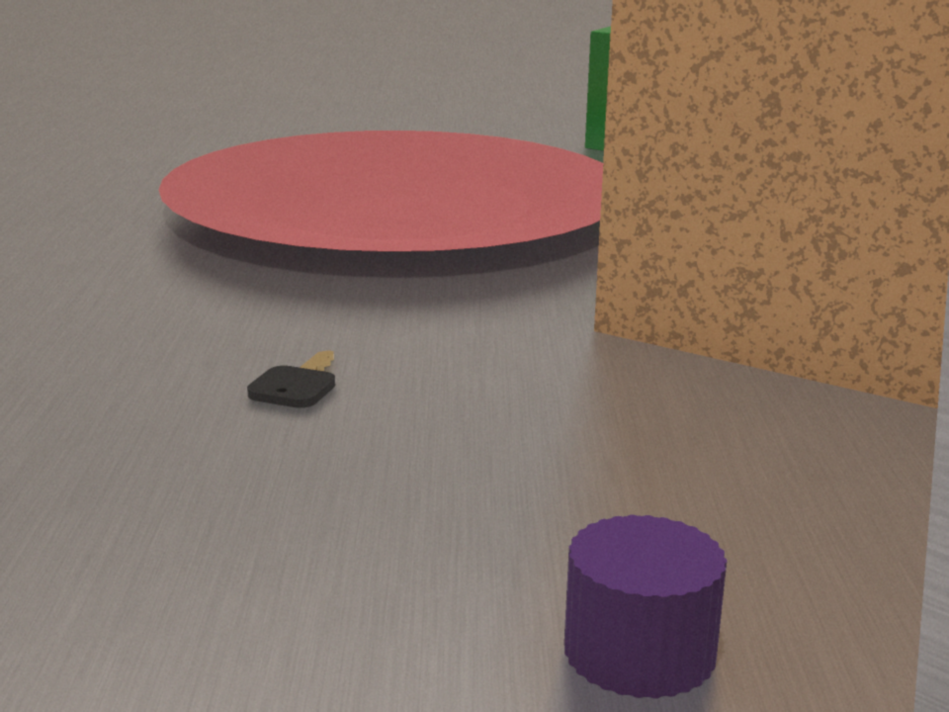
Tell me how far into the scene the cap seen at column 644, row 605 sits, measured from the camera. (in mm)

~310 mm

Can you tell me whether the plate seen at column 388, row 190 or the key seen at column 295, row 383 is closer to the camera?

The key

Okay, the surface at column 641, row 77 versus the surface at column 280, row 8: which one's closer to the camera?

The surface at column 641, row 77

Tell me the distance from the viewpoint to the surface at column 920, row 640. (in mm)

~218 mm

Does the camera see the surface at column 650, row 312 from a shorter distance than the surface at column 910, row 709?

No

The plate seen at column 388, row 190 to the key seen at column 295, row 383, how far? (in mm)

~282 mm

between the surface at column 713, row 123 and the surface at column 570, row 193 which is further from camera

The surface at column 570, row 193

